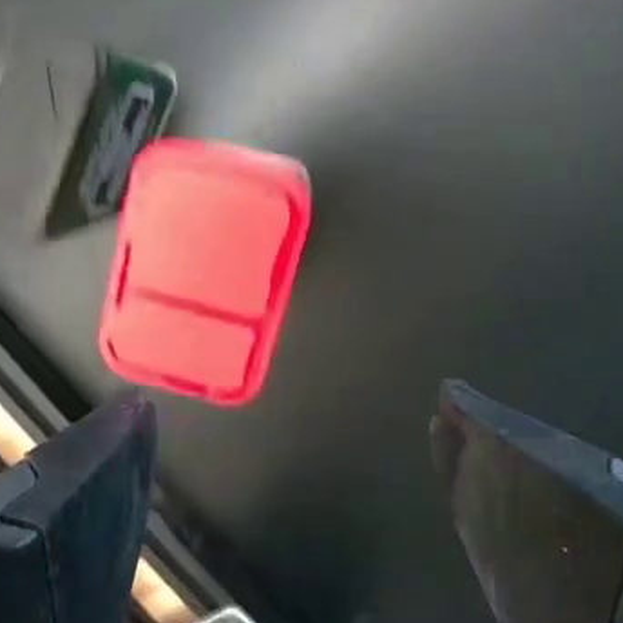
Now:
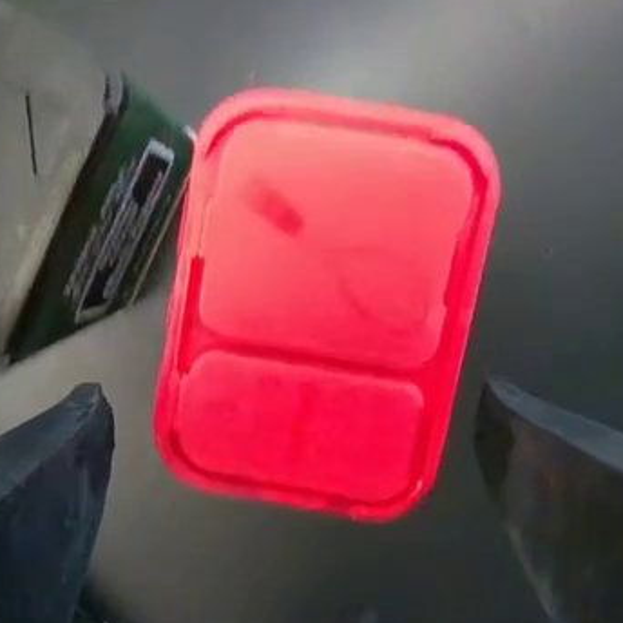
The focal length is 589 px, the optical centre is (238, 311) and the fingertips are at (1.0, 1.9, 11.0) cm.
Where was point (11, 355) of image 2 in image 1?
[47, 236]
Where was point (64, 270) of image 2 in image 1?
[77, 177]
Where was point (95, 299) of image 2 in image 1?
[101, 200]
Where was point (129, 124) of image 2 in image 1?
[114, 78]
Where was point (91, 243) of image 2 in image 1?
[95, 159]
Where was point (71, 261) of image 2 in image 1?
[82, 171]
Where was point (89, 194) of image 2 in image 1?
[91, 129]
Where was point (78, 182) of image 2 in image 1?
[81, 127]
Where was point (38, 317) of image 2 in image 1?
[62, 208]
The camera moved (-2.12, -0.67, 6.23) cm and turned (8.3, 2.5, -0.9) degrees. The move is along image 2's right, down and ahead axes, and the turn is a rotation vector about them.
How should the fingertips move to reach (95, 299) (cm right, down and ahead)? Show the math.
Same point in image 1: (101, 200)
Lens distortion: small
With the camera's turn undone = (101, 200) rotated by (-8.3, -2.5, 0.9) degrees = (77, 284)
Shift in x = 77 - 95 = -18 px
Pixels from centre = 77 - 238 = -161 px
Depth = (focal length · move right - pixels from centre · move ahead) / shift = (589 · (-2.12) - (-161) · 6.23) / (-18) = (-1248.68 - (-1003.03)) / (-18) = -245.65 / (-18) = 13.6 cm
Right of the camera = (x - centre x) · depth / focal length = (95 - 238) · 13.6 / 589 = -3.3 cm
Down from the camera = (y - centre y) · depth / focal length = (299 - 311) · 13.6 / 589 = -0.3 cm
From the fingertips = (right, down, depth) - fingertips = (-3.3, -0.3, 13.6) - (1.0, 1.9, 11.0) = (-4.3, -2.2, 2.6) cm
Would the fingertips close on that exact spot? no
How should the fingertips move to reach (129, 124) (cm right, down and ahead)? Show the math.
Same point in image 1: (114, 78)
Lens distortion: small
With the camera's turn undone = (114, 78) rotated by (-8.3, -2.5, 0.9) degrees = (96, 168)
Shift in y = 168 - 124 = 44 px
Pixels from centre = 168 - 311 = -143 px
Depth = (focal length · move down - pixels from centre · move ahead) / shift = (589 · (-0.67) - (-143) · 6.23) / 44 = (-394.63 - (-890.89)) / 44 = 496.26 / 44 = 11.3 cm
Right of the camera = (x - centre x) · depth / focal length = (129 - 238) · 11.3 / 589 = -2.1 cm
Down from the camera = (y - centre y) · depth / focal length = (124 - 311) · 11.3 / 589 = -3.6 cm
From the fingertips = (right, down, depth) - fingertips = (-2.1, -3.6, 11.3) - (1.0, 1.9, 11.0) = (-3.1, -5.5, 0.3) cm
Would the fingertips close on that exact spot? no
